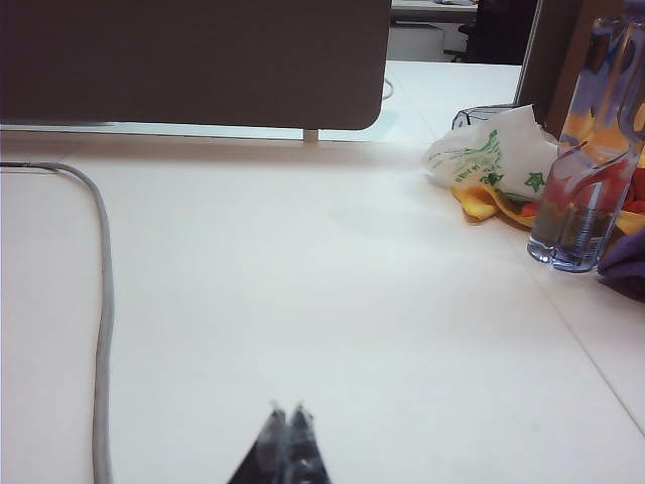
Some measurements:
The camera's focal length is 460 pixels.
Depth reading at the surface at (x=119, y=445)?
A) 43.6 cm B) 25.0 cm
B
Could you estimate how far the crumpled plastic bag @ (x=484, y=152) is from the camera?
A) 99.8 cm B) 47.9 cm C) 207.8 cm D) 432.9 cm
B
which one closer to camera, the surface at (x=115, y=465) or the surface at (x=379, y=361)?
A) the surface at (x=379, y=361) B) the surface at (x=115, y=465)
B
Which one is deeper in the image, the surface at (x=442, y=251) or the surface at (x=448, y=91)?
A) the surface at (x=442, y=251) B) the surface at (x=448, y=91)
B
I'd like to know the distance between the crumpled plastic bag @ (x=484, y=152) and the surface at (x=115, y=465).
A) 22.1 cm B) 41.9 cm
B
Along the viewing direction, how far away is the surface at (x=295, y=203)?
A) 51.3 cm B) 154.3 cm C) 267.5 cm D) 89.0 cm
A
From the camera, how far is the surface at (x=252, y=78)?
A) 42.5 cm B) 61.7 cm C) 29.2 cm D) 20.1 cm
B
